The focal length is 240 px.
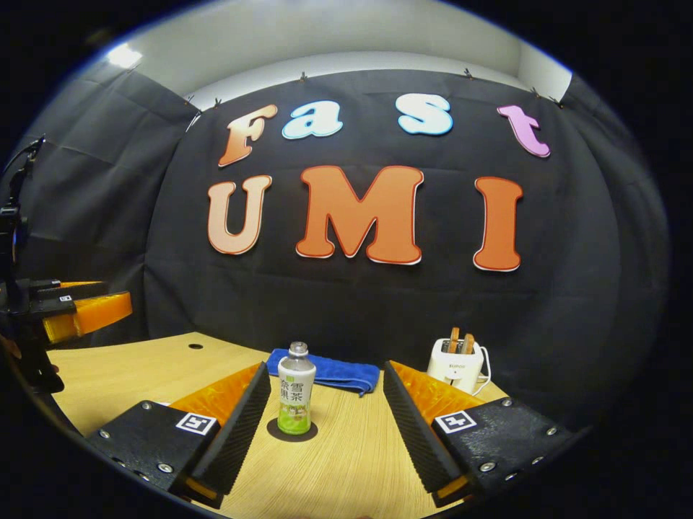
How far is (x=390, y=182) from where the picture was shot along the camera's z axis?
0.519m

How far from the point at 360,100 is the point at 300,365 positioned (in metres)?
0.811

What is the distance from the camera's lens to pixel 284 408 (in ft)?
0.803

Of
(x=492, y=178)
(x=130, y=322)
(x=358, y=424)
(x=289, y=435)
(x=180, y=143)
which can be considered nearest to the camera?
(x=289, y=435)

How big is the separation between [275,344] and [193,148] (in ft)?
3.146

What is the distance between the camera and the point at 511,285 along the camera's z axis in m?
0.441

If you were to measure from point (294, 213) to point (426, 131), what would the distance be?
1.485 ft

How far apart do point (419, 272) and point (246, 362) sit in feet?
1.687

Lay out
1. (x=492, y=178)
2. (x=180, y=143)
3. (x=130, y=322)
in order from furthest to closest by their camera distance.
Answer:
(x=180, y=143) > (x=130, y=322) > (x=492, y=178)

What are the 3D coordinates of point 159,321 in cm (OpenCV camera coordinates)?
(-73.0, 27.6, 65.1)

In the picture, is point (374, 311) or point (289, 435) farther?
point (374, 311)

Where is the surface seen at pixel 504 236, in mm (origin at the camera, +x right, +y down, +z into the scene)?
(376, -65, 448)

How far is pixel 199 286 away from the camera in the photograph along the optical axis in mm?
673

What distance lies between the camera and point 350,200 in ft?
1.764

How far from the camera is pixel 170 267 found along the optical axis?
2.148ft

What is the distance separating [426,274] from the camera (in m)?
0.496

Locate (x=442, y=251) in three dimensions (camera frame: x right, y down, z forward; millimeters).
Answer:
(217, -20, 488)

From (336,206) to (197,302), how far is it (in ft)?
2.004

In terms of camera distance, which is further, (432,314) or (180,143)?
(180,143)

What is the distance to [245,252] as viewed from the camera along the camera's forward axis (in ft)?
2.018

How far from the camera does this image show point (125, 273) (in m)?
0.566

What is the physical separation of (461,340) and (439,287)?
0.158 m

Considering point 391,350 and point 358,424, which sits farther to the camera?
point 391,350
